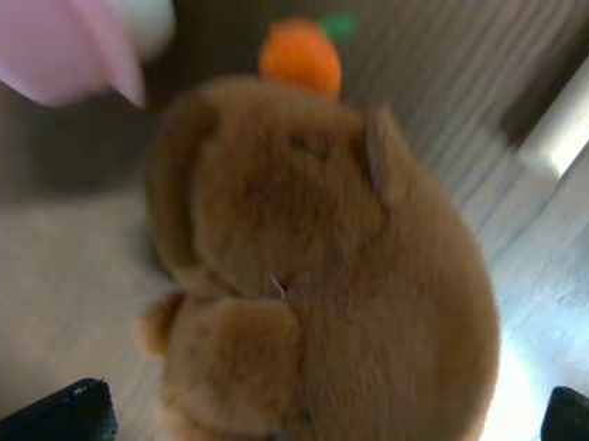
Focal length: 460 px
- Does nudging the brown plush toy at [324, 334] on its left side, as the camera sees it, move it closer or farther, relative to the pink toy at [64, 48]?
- Farther
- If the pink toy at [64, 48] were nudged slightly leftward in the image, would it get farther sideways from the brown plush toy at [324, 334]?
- Yes
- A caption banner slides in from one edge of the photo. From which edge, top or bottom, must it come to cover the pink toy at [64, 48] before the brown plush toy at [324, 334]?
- Top
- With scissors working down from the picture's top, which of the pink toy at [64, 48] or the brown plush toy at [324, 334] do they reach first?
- The pink toy
